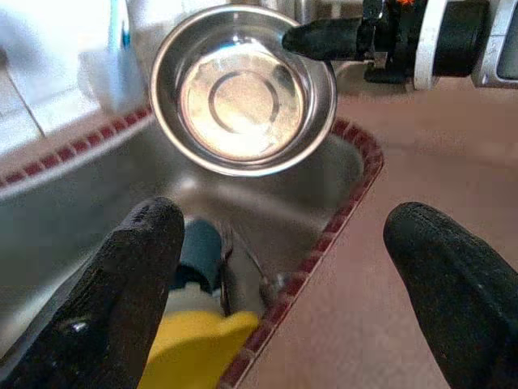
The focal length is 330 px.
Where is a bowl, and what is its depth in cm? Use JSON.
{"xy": [245, 105], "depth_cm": 28.2}
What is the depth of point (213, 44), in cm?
27.3
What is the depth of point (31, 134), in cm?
41.5
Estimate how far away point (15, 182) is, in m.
0.349
